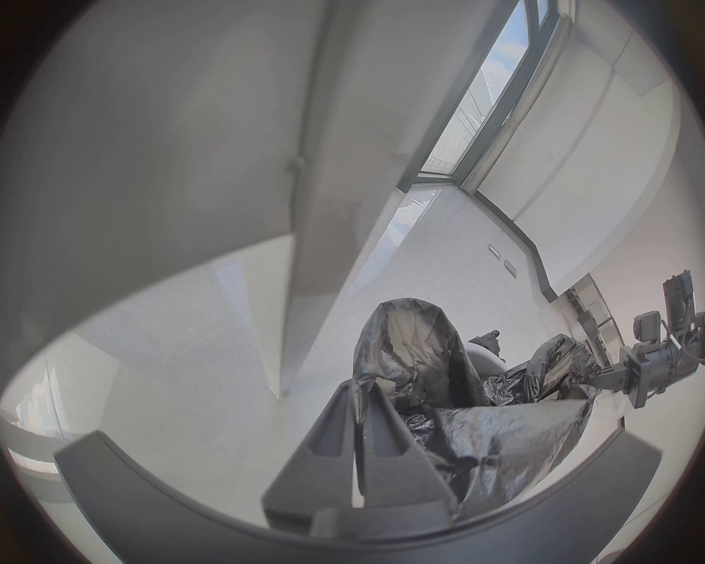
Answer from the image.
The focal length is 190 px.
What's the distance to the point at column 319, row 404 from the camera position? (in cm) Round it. approx. 33 cm
